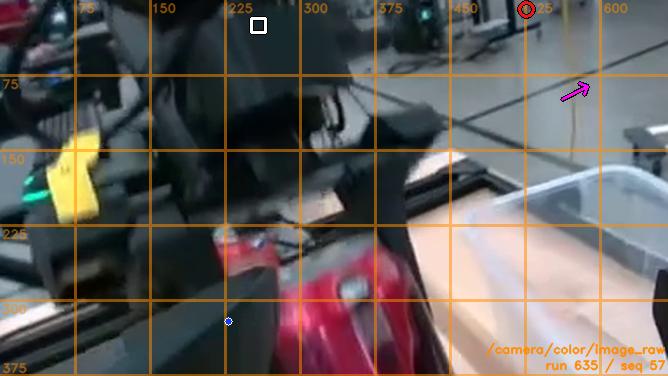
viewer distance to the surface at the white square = 0.21 metres.
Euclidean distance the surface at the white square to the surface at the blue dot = 0.14 metres.
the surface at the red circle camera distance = 5.48 metres.
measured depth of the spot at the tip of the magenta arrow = 3.73 metres.
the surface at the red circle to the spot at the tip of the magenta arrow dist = 2.06 metres.
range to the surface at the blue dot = 0.09 metres.
